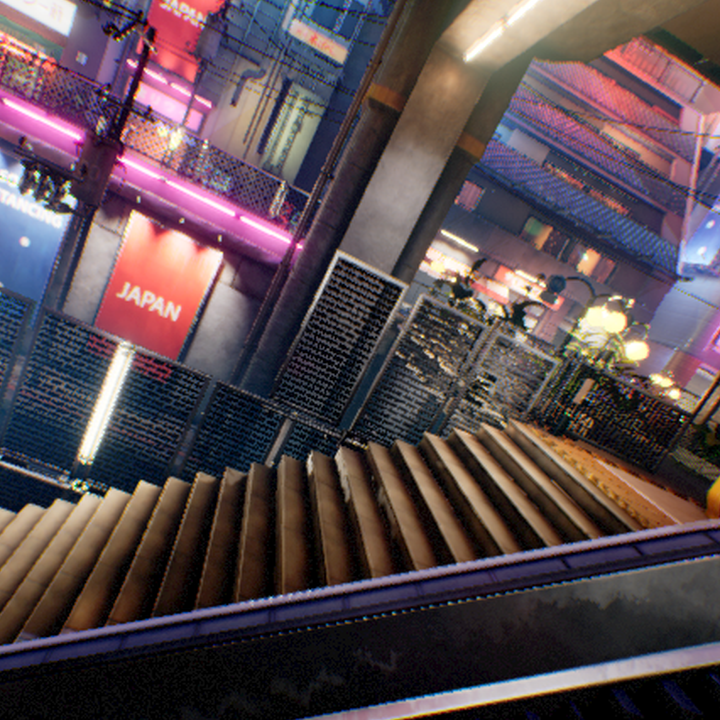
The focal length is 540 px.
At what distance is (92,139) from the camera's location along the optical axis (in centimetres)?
1291

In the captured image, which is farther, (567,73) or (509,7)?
(567,73)

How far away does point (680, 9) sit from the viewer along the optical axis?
961 cm

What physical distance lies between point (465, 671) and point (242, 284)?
14.3 m

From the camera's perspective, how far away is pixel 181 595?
5.29 metres

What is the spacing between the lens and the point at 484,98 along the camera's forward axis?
46.5ft

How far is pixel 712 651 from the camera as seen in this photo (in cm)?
414

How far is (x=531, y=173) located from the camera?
27.8 metres

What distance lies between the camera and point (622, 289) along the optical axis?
3054 centimetres

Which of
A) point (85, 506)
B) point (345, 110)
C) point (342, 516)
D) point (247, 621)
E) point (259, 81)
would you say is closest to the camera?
point (247, 621)

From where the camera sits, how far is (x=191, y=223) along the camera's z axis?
52.3 feet

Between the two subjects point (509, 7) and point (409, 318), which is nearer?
point (409, 318)

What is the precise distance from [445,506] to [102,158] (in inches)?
465

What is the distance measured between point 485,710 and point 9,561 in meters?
5.66

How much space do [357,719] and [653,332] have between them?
1405 inches

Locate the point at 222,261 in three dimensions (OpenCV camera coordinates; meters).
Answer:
(-4.24, -2.94, 16.45)

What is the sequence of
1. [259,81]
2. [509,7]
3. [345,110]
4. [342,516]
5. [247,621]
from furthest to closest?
[345,110]
[259,81]
[509,7]
[342,516]
[247,621]

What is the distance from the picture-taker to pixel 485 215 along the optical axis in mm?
28529

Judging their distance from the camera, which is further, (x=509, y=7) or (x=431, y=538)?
(x=509, y=7)

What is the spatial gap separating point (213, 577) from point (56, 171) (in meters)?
9.47

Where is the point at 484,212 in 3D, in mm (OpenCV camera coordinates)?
(6126, -7306, 28471)

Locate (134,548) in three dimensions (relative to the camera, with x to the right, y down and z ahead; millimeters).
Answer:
(-2792, 2333, 6314)

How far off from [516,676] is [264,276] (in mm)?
14283
